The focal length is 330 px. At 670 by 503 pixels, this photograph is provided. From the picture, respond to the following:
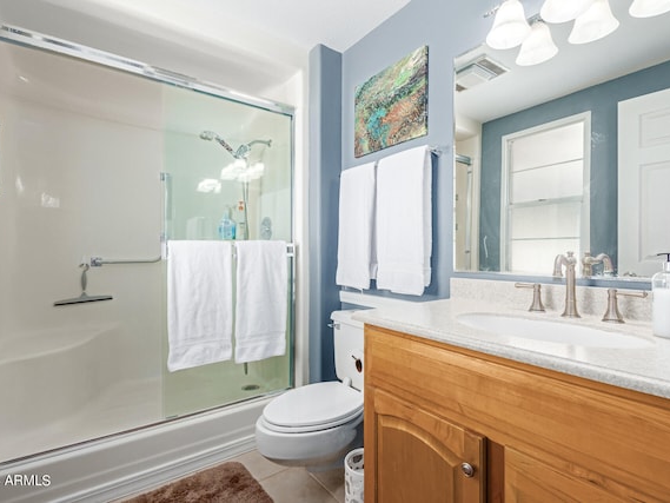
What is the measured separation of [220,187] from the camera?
199cm

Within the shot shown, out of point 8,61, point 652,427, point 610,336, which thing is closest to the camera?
point 652,427

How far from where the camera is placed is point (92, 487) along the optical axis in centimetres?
144

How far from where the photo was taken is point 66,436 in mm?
1592

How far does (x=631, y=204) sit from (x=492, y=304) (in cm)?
54

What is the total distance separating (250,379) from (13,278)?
145cm

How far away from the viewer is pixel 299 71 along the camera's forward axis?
6.78ft

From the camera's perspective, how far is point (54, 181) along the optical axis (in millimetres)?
2113

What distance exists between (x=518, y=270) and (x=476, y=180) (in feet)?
1.36

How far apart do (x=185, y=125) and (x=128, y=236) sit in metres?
0.98

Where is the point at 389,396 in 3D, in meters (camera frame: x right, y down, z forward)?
(0.16, 0.42, 0.98)

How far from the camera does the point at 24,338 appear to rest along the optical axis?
193 cm

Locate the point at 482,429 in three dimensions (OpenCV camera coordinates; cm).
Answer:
(33, 39, 73)

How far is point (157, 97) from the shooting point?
2.11 m

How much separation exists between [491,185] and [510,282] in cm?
41

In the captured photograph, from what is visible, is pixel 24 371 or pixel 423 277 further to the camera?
pixel 24 371

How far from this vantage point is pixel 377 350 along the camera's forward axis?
1026 mm

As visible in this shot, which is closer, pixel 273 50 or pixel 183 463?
pixel 183 463

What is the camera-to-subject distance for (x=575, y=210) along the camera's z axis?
111 cm

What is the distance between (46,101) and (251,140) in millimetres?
1219

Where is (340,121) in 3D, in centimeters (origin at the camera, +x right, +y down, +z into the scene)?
(4, -82, 212)

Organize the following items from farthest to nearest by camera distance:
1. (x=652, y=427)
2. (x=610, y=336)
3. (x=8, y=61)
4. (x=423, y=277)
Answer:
1. (x=8, y=61)
2. (x=423, y=277)
3. (x=610, y=336)
4. (x=652, y=427)

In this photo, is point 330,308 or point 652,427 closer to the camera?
point 652,427
